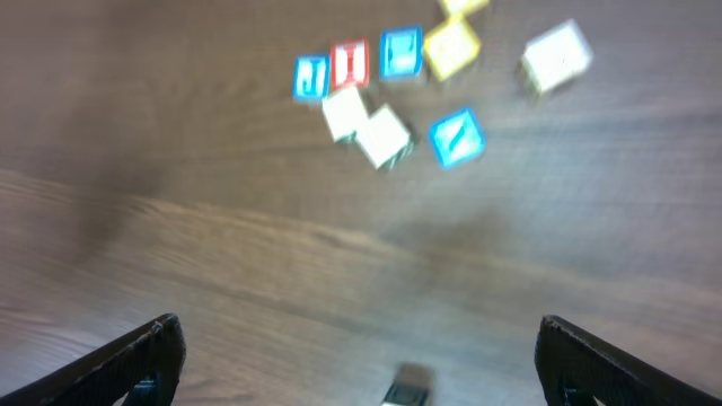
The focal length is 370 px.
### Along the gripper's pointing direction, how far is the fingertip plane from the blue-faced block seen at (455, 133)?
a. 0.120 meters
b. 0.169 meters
b

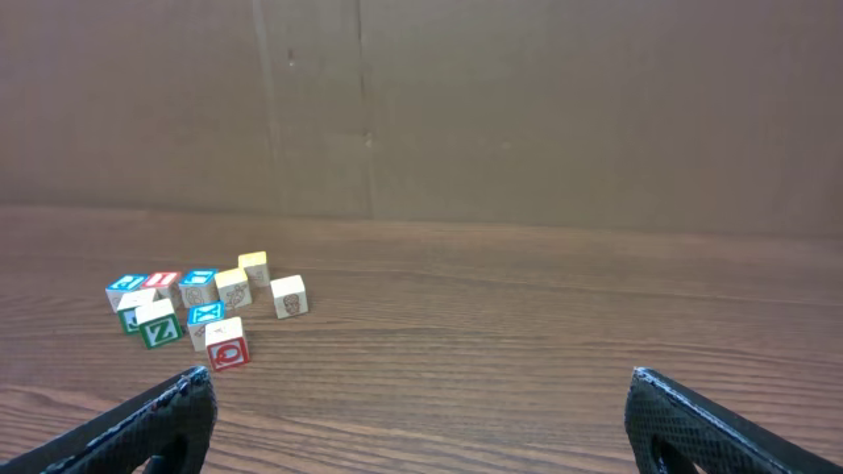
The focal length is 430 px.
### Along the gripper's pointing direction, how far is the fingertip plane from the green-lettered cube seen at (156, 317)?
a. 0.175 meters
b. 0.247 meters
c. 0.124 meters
b

